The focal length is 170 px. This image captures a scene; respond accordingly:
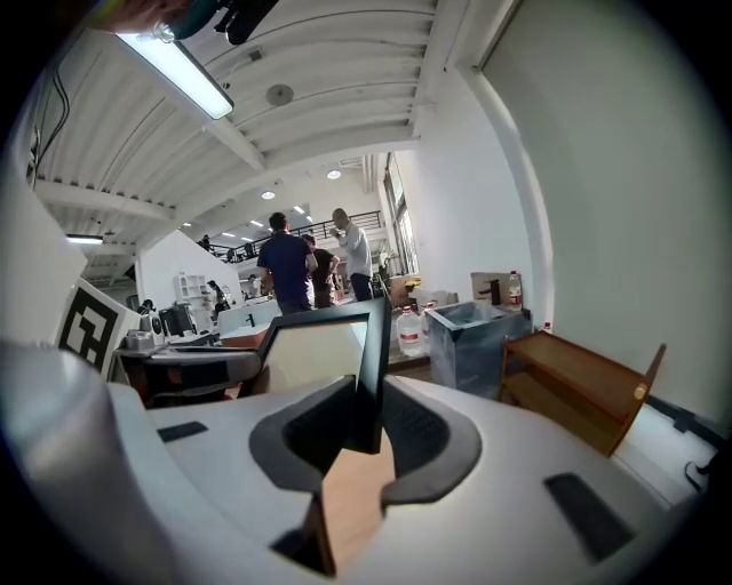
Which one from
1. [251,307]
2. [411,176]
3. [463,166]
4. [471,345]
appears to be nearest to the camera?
[471,345]

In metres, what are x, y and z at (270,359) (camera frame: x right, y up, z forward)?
(-0.096, -0.064, 0.145)

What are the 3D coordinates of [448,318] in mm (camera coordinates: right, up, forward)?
(584, -197, 1233)

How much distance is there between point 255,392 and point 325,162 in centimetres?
251.9

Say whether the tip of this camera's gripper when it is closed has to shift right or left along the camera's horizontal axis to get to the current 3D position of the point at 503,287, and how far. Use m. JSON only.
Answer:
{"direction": "right", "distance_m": 0.877}

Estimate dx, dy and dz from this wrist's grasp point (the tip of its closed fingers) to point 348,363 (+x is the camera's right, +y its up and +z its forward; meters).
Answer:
(-0.010, 0.001, 0.013)

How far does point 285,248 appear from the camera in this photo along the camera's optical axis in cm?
157.9

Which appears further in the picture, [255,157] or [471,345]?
[255,157]

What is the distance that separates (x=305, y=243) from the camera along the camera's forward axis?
5.551 feet

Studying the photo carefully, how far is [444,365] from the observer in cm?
99.4

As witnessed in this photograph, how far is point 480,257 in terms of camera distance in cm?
126.0

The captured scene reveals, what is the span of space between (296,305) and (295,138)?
1.987 meters

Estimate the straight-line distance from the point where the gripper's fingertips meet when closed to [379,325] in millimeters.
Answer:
36

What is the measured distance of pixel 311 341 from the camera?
141 mm

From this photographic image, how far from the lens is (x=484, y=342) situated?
2.604 ft

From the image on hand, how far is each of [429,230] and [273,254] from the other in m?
2.001

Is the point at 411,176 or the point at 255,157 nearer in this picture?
the point at 255,157

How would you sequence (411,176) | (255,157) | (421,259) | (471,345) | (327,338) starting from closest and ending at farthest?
(327,338)
(471,345)
(255,157)
(411,176)
(421,259)

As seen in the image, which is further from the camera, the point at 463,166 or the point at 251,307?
the point at 251,307

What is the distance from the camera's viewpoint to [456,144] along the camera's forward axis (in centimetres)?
109.0

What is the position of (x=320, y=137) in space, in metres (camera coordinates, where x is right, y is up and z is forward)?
(-0.619, 1.902, 1.667)

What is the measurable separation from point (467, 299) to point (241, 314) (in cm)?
280.6

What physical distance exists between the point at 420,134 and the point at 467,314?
2.134 metres

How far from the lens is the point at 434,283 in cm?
256.9

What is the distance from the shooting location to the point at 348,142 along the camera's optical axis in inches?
66.44

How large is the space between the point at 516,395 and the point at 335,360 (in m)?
1.029

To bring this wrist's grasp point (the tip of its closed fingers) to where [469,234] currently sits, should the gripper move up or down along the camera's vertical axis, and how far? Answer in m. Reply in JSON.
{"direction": "up", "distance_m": 0.554}
